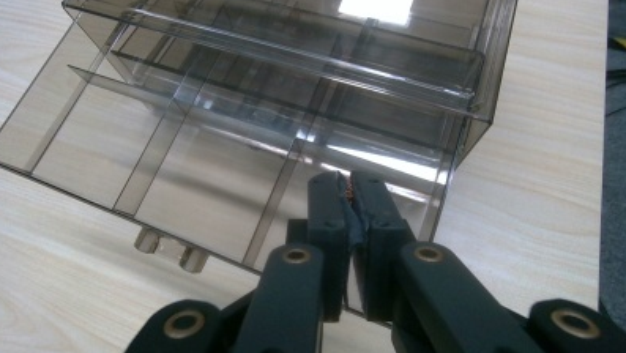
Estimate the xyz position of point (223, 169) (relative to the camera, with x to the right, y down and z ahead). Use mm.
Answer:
(-68, -5, 258)

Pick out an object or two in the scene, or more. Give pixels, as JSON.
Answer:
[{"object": "box", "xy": [215, 130]}]

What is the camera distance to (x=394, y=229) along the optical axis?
0.08m

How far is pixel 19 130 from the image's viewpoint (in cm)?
18.1

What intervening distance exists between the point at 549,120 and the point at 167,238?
0.27 m

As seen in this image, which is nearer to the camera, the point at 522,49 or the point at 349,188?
the point at 349,188

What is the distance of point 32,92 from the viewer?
7.20 inches

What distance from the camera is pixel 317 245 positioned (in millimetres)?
79

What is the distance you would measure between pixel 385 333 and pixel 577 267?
0.409ft

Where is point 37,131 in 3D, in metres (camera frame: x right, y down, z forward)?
(-0.155, -0.025, 0.190)

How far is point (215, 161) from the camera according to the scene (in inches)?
10.29

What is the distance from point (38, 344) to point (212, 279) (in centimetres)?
12.2

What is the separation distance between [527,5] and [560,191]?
179 millimetres

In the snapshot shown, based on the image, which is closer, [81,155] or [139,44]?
[139,44]

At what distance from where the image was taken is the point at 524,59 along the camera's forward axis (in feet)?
0.91

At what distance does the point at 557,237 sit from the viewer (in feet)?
0.71

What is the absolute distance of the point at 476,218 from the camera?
227mm

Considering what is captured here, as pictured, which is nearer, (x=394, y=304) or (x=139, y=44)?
(x=394, y=304)
